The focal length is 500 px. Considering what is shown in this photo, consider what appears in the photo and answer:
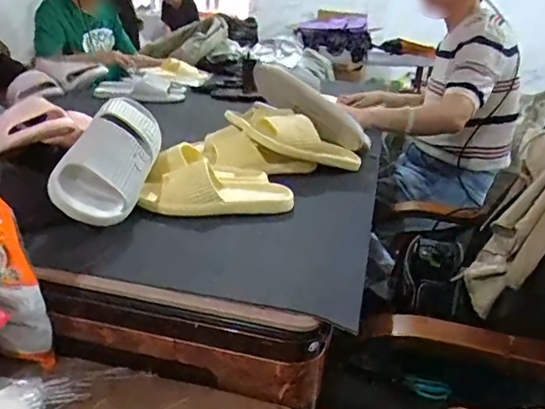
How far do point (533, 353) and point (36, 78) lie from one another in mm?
1176

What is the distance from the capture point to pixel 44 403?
0.465 metres

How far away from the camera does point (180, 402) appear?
0.537 metres

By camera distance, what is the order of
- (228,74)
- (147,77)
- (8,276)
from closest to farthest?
(8,276), (147,77), (228,74)

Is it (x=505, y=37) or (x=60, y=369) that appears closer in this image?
(x=60, y=369)

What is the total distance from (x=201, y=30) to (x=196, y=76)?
705 mm

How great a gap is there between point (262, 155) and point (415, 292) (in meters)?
0.484

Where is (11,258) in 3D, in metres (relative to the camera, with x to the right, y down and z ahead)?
(-0.269, 0.056, 0.512)

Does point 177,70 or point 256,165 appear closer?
point 256,165

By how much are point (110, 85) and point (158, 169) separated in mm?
933

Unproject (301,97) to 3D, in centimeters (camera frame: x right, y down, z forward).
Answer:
(6.0, -22.4, 104.0)

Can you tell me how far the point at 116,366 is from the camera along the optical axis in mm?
595

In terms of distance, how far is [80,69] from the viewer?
1233mm

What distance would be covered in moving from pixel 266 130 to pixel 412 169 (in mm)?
720

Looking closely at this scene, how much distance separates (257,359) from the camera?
0.545 metres

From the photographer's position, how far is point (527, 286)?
0.851 m

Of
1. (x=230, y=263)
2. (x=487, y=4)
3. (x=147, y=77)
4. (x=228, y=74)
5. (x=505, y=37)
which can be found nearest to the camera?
(x=230, y=263)

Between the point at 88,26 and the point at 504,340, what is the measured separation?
2114mm

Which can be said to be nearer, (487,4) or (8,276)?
(8,276)

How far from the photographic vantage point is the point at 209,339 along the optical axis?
555 mm

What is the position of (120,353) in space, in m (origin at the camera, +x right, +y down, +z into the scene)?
(-0.181, 0.176, 0.589)

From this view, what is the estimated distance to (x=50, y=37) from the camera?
7.303 ft

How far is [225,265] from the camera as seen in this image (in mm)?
763
